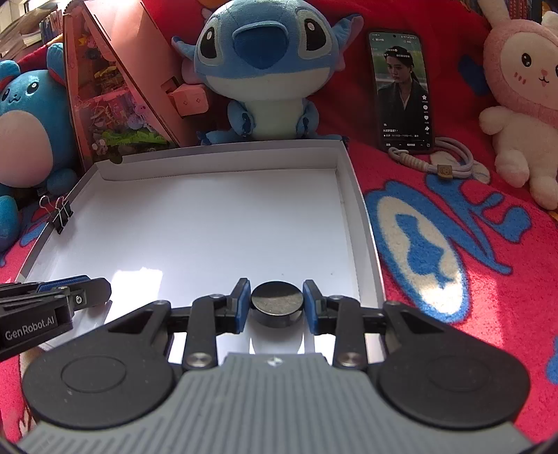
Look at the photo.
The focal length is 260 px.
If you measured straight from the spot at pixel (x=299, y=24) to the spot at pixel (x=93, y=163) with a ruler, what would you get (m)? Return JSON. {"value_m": 0.306}
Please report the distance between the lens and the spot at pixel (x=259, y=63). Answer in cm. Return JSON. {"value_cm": 19.3}
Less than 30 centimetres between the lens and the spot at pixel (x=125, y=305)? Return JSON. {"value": true}
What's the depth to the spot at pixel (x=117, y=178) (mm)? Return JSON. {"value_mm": 279}
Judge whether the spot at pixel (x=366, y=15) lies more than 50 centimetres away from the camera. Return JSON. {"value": false}
